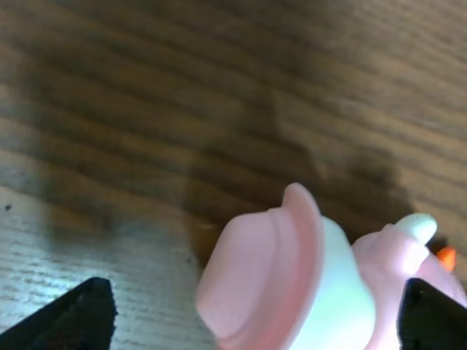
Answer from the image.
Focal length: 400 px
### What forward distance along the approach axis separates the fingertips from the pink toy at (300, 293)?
0.008 meters

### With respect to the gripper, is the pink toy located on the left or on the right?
Right

